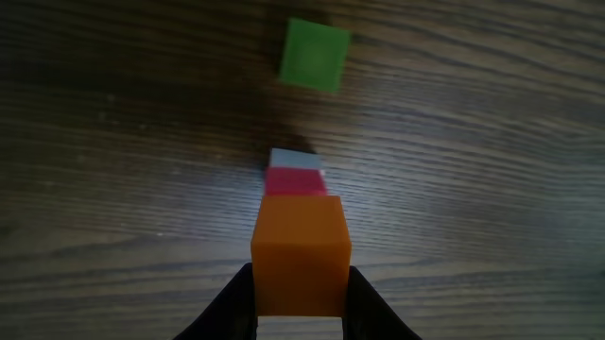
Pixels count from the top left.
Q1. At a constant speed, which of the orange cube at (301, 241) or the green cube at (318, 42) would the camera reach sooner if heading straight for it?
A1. the orange cube

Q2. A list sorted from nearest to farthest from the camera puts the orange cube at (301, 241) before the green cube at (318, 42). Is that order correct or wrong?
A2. correct

